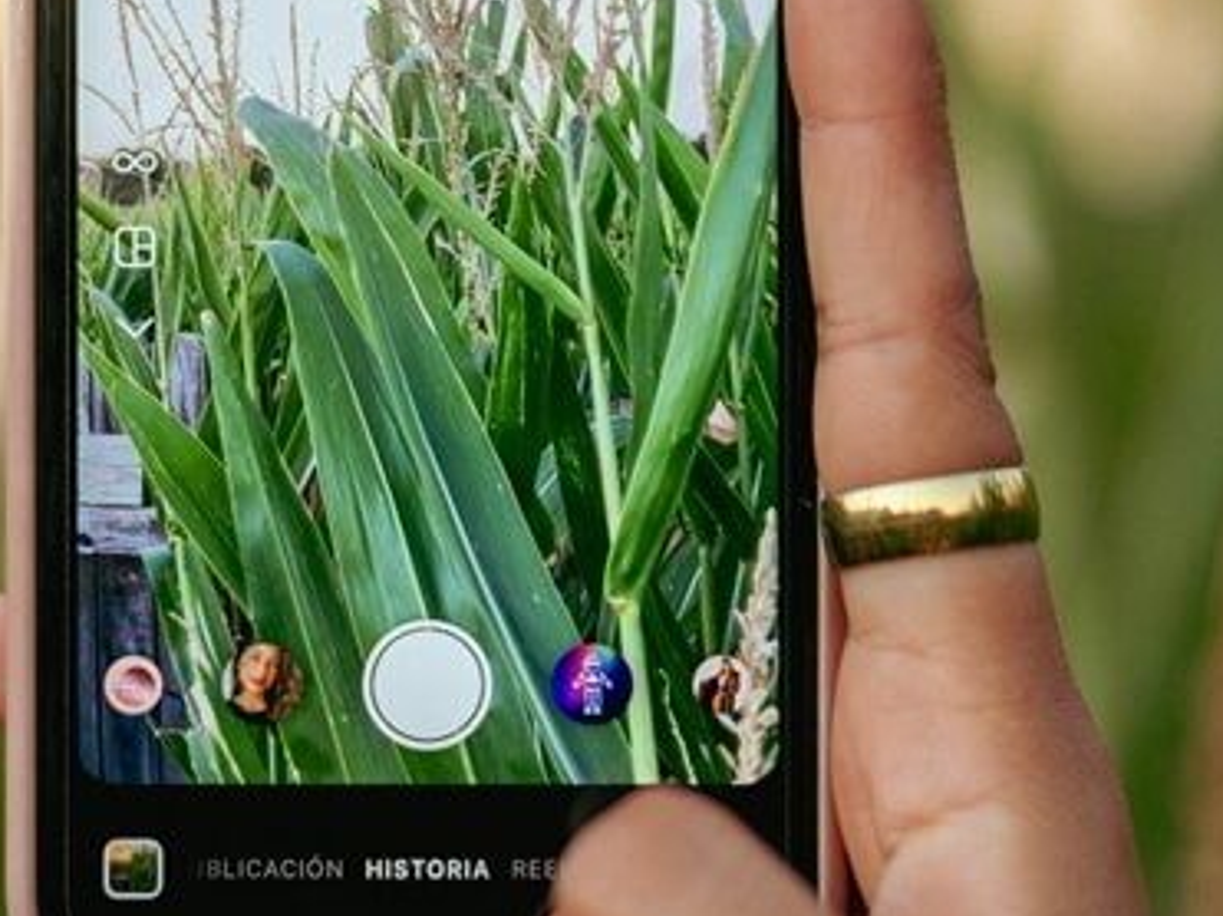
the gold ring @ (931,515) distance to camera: 39 cm
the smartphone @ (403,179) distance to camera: 42 cm
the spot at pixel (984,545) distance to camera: 39 cm
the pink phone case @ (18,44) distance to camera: 41 cm
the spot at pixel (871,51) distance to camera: 39 cm
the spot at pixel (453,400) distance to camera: 42 cm
